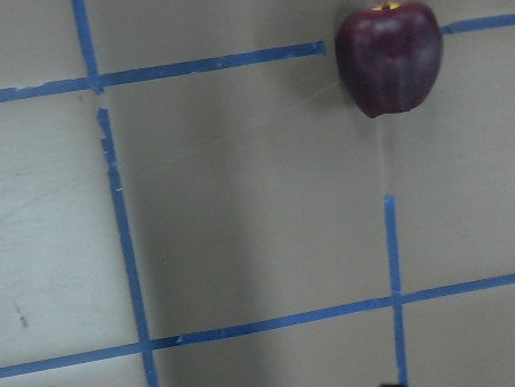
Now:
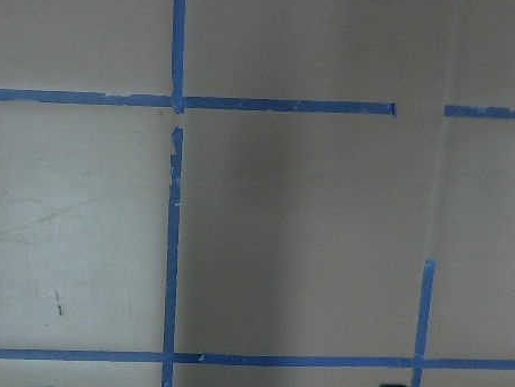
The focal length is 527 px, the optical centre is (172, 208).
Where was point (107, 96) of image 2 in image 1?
[20, 90]
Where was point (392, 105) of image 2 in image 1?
[319, 43]
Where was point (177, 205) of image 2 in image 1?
[120, 190]
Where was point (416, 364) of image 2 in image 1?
[395, 301]
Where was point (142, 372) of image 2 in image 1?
[123, 366]
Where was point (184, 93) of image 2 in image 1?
[100, 72]
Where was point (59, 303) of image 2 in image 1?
[21, 315]
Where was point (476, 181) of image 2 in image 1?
[421, 104]
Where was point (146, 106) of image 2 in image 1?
[64, 93]
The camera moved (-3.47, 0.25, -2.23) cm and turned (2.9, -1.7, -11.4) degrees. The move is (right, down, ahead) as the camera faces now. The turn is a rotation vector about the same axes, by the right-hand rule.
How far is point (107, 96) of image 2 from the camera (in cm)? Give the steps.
Match in image 1: (20, 90)
Lens distortion: small
Without the rotation = (20, 90) rotated by (-2.9, 1.7, 11.4) degrees = (61, 93)
Parallax in x = 61 - 107 = -46 px
Pixels from centre = 61 - 172 = -111 px
Depth = (focal length · move right - pixels from centre · move ahead) / parallax = (527 · (-3.47) - (-111) · (-2.23)) / (-46) = (-1828.69 - 247.53) / (-46) = -2076.22 / (-46) = 45.1 cm
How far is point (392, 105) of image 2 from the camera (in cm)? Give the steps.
Match in image 1: (319, 43)
Lens distortion: small
Without the rotation = (319, 43) rotated by (-2.9, 1.7, 11.4) degrees = (361, 104)
Parallax in x = 361 - 392 = -31 px
Pixels from centre = 361 - 172 = 189 px
Depth = (focal length · move right - pixels from centre · move ahead) / parallax = (527 · (-3.47) - 189 · (-2.23)) / (-31) = (-1828.69 - (-421.47)) / (-31) = -1407.22 / (-31) = 45.4 cm
